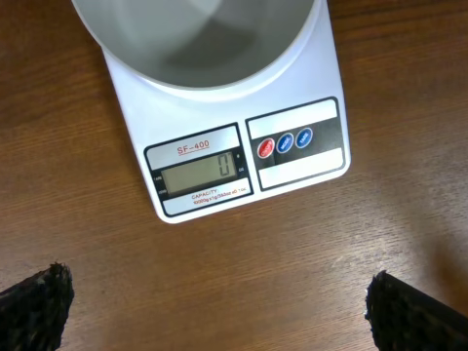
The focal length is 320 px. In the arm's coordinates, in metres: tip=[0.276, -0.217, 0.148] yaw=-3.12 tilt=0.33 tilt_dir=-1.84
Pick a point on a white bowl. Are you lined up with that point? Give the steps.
White bowl: pixel (196, 39)
Where the gripper would land: (205, 194)
Offset right in the picture ≈ -0.007 m
Offset up in the picture ≈ 0.101 m
Picture right, in the arm's axes = (cos(yaw), sin(yaw)) = (cos(-3.12), sin(-3.12)) = (-1.000, -0.022)
Picture up, in the arm's axes = (-sin(yaw), cos(yaw)) = (0.022, -1.000)
Move = offset right × picture right + offset up × picture up = -0.007 × (-1.000, -0.022) + 0.101 × (0.022, -1.000) = (0.009, -0.101) m
Goal = tip + move = (0.276, -0.217) + (0.009, -0.101) = (0.285, -0.318) m
Length of the move = √(0.009² + (-0.101)²) = 0.101 m
Lined up (within 0.02 m)? 0.101 ≥ 0.02, so no
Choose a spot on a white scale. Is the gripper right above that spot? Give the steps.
White scale: pixel (304, 180)
Where the gripper would land: (205, 194)
Offset right in the picture ≈ 0.075 m
Offset up in the picture ≈ 0.009 m
Picture right, in the arm's axes = (cos(yaw), sin(yaw)) = (cos(-3.12), sin(-3.12)) = (-1.000, -0.022)
Picture up, in the arm's axes = (-sin(yaw), cos(yaw)) = (0.022, -1.000)
Move = offset right × picture right + offset up × picture up = 0.075 × (-1.000, -0.022) + 0.009 × (0.022, -1.000) = (-0.075, -0.011) m
Goal = tip + move = (0.276, -0.217) + (-0.075, -0.011) = (0.201, -0.228) m
Length of the move = √((-0.075)² + (-0.011)²) = 0.076 m
Lined up (within 0.02 m)? 0.076 ≥ 0.02, so no
